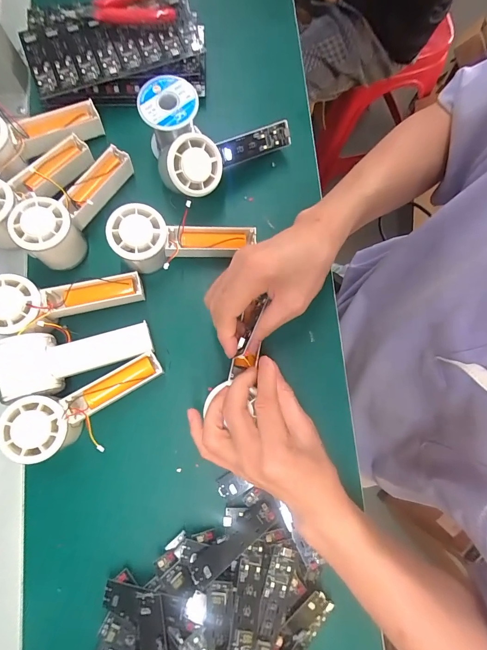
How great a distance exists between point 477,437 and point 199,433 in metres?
0.227

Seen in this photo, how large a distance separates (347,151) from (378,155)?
33.94 inches

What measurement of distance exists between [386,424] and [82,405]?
1.134ft

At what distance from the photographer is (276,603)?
0.292 meters

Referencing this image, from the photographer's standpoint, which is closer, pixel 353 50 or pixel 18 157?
pixel 18 157

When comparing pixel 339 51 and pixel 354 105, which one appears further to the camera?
pixel 354 105

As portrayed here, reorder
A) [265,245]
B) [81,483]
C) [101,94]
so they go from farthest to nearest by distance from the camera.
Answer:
[101,94] → [81,483] → [265,245]

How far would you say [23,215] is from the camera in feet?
1.041

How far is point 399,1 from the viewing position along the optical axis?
1.893 ft

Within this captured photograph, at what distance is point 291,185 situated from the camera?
45.8 cm

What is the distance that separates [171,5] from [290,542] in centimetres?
60.9

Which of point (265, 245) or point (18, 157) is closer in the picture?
point (265, 245)

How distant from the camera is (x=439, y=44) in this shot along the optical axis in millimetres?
833

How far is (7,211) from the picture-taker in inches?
12.75

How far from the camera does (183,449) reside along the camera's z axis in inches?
13.46

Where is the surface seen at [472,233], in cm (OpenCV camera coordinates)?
(18.8, -7.5, 27.5)

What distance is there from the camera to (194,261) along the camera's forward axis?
14.68 inches

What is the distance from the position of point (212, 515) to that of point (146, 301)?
0.237 meters

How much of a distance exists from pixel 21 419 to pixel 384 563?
1.066 feet

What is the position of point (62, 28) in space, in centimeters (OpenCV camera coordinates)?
(-21.2, -34.5, 38.2)

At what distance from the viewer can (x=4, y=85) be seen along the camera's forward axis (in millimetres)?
381

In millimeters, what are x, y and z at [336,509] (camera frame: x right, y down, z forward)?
(76, 151, 267)

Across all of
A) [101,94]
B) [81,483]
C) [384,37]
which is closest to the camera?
[81,483]
